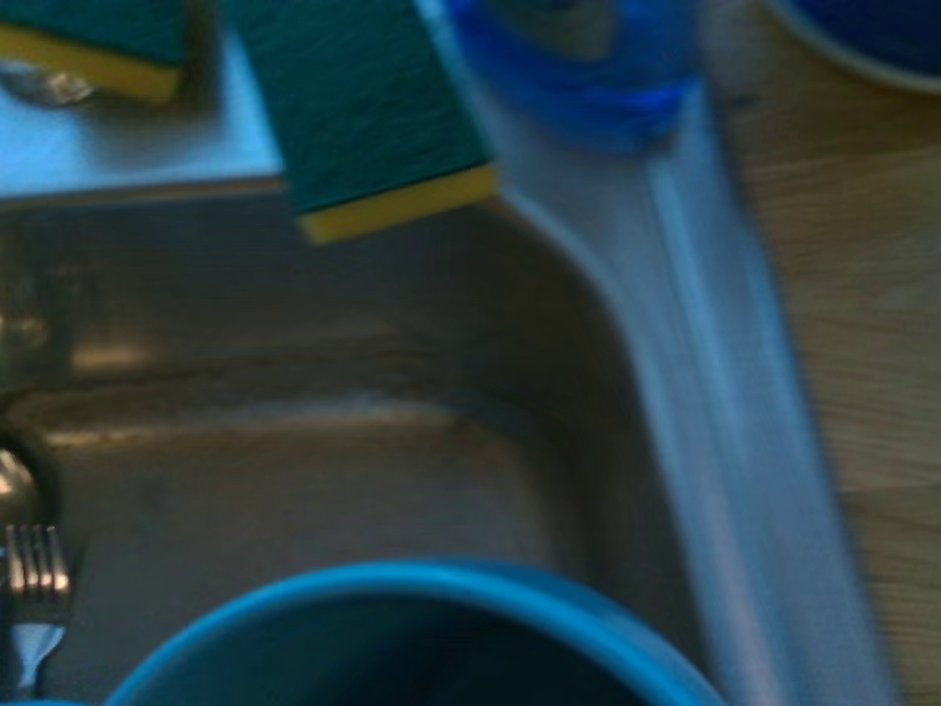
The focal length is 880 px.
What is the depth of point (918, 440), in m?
0.407
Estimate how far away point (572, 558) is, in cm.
41.4
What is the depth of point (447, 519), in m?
0.429
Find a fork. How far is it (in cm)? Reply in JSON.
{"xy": [40, 587], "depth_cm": 42.9}
